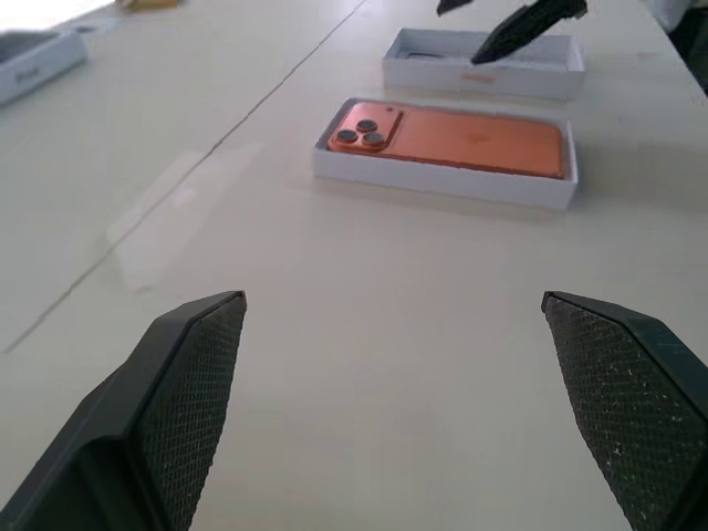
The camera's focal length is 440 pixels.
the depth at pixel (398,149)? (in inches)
The depth is 11.6 inches.
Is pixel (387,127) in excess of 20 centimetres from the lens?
yes
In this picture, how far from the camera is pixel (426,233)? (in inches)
About 10.4 inches from the camera.
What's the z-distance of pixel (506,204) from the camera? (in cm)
The depth is 28.4 centimetres.
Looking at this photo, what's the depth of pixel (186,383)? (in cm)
Around 6.9 centimetres.
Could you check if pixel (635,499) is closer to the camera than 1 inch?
no
